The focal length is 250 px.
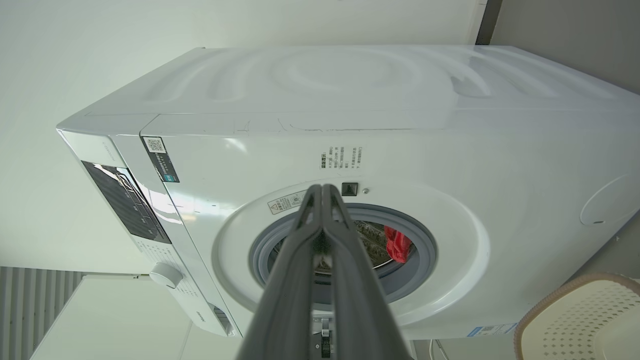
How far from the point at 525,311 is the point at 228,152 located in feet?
2.396

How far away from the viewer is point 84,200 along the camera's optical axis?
109.7cm

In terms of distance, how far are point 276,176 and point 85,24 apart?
878 mm

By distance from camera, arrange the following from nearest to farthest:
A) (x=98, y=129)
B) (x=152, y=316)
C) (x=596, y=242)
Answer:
(x=98, y=129) → (x=596, y=242) → (x=152, y=316)

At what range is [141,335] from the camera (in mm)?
1119

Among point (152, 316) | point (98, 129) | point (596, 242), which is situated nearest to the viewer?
point (98, 129)

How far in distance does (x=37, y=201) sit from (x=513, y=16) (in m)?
1.985

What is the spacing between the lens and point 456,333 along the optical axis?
0.624 m

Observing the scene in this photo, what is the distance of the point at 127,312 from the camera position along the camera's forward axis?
3.975 feet

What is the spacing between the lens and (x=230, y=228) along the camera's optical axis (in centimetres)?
39.3

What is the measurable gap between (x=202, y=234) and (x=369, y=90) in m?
0.335

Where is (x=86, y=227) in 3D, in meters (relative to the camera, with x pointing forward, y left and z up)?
(1.199, 1.159, -0.234)

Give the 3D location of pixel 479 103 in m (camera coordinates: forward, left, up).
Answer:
(0.330, -0.213, 0.103)

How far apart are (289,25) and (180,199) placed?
0.626 metres

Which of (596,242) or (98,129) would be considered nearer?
(98,129)

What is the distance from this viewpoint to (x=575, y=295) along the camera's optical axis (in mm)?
371

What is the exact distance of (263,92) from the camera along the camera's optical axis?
369 millimetres

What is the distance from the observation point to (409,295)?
21.46 inches

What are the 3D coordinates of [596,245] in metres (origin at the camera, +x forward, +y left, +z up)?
(0.414, -0.483, -0.115)

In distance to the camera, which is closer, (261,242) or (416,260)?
(261,242)

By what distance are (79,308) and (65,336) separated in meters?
0.145

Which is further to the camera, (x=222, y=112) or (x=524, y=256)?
(x=524, y=256)

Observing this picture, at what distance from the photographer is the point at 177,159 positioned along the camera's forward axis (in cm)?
29.6
